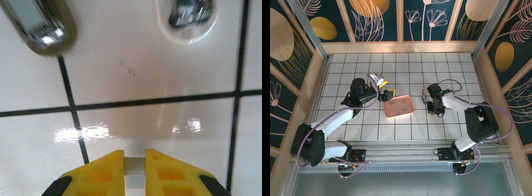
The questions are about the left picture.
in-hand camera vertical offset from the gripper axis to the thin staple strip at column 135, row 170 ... Down by 0.004 metres
